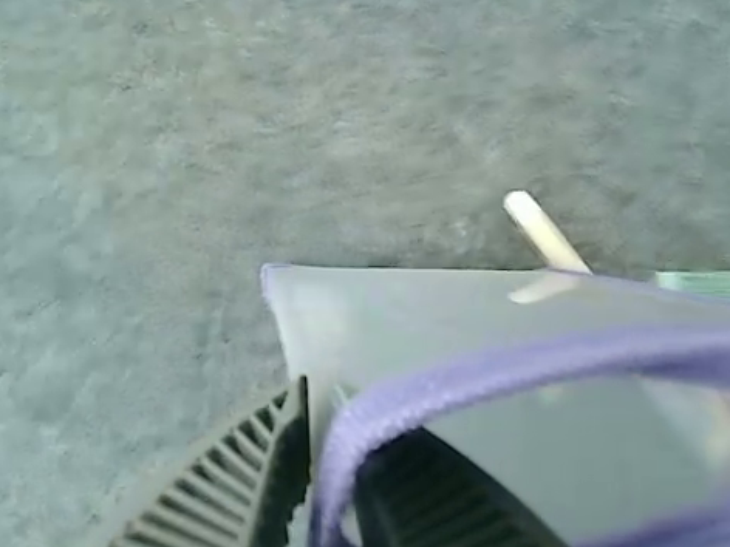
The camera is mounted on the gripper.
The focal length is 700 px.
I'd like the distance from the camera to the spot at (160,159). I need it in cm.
33.4 centimeters
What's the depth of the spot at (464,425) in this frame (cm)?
26.5 centimeters
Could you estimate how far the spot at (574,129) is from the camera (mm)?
340 millimeters
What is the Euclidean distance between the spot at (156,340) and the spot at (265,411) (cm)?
20.0 centimeters
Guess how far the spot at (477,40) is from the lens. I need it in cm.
35.7 centimeters
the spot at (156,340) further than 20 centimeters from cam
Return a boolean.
true
